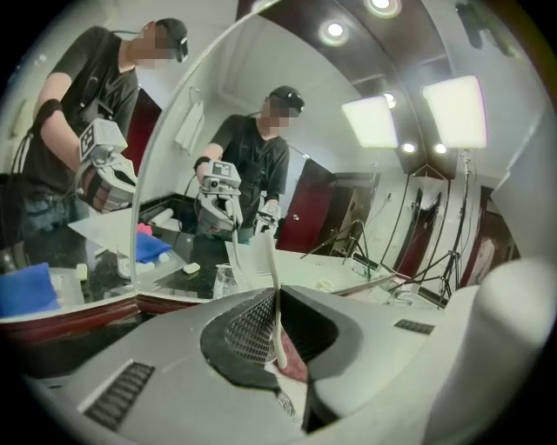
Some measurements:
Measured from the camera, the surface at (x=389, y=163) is 49.6 inches away.
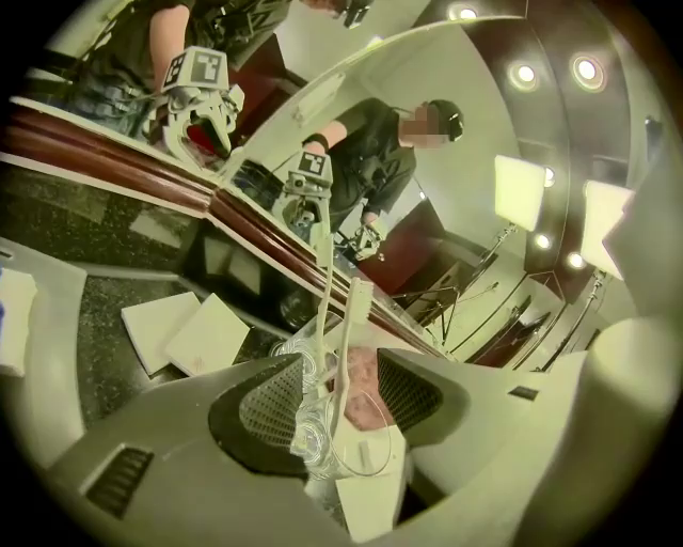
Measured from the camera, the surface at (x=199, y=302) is 6.0 inches away.
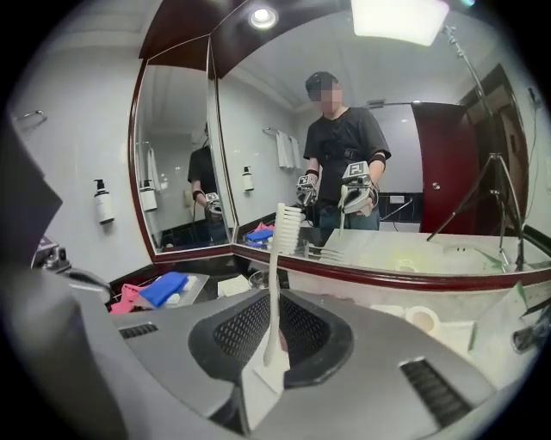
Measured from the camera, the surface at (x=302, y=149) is 58.5 inches away.
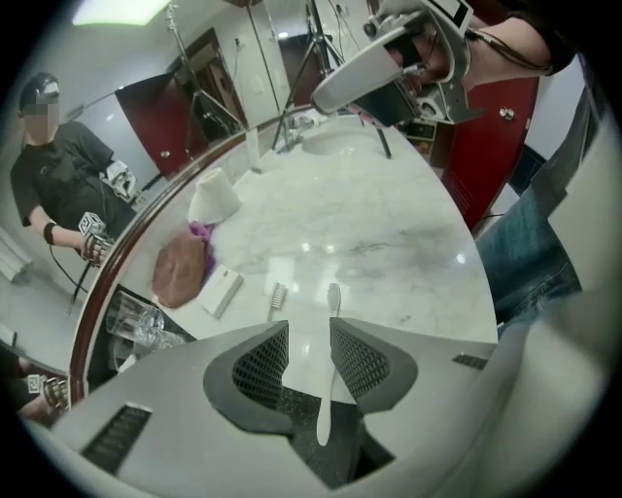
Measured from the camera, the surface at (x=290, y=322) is 6.6 inches away.
